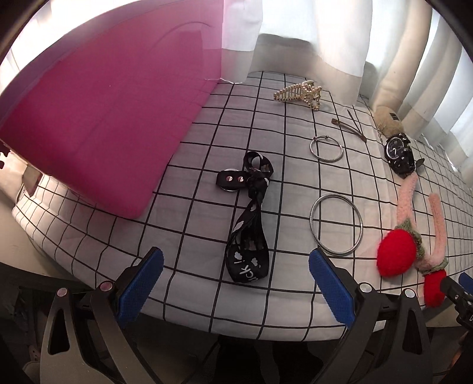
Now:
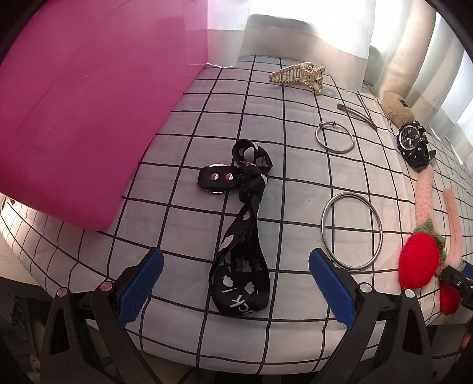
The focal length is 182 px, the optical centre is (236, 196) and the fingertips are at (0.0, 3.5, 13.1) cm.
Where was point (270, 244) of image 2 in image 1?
[270, 230]
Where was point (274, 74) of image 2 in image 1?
[278, 93]
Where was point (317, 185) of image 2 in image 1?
[308, 187]
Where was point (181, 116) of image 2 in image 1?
[200, 127]
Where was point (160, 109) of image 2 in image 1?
[182, 120]
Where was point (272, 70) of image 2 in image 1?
[277, 88]
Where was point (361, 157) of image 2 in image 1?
[348, 165]
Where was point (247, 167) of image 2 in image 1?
[254, 172]
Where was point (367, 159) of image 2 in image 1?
[353, 167]
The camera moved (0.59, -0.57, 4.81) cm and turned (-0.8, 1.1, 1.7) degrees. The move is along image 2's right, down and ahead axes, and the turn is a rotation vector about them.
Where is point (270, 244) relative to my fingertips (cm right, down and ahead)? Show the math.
Same point in image 1: (270, 230)
Lens distortion: small
With the camera's turn undone = (270, 230) rotated by (0.8, -1.1, -1.7) degrees = (267, 226)
Disparity in y = 226 − 244 = -18 px
Pixels from centre = 226 − 196 = 30 px
Depth = (focal length × move down − pixels from centre × move ahead) / disparity = (182 × (-0.57) − 30 × 4.81) / (-18) = (-103.74 − 144.3) / (-18) = -248.04 / (-18) = 13.8 cm
Right of the camera = (x − centre x) × depth / focal length = (270 − 236) × 13.8 / 182 = 2.6 cm
Down from the camera = (y − centre y) × depth / focal length = (244 − 196) × 13.8 / 182 = 3.6 cm
Offset = (right, down, depth) − fingertips = (2.6, 3.6, 13.8) − (0.0, 3.5, 13.1) = (2.6, 0.1, 0.7) cm
Between the fingers? maybe
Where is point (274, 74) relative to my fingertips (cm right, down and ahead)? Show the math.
Same point in image 1: (278, 93)
Lens distortion: too large to triangulate
Depth by eye ≈ 19.6 cm
Right of the camera ≈ 5.0 cm
Down from the camera ≈ -16.1 cm
Offset = (right, down, depth) − fingertips = (5.0, -16.1, 19.6) − (0.0, 3.5, 13.1) = (5.0, -19.6, 6.5) cm
Between the fingers? no
